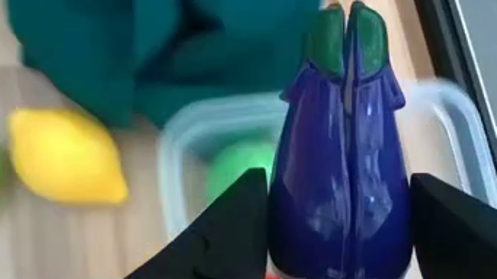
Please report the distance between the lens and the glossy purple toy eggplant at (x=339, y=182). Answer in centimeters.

10.0 centimeters

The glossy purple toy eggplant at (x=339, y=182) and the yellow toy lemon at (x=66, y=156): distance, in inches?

6.3 inches

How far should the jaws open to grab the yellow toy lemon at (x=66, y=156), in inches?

1.9 inches

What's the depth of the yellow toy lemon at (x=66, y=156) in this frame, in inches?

8.4 inches

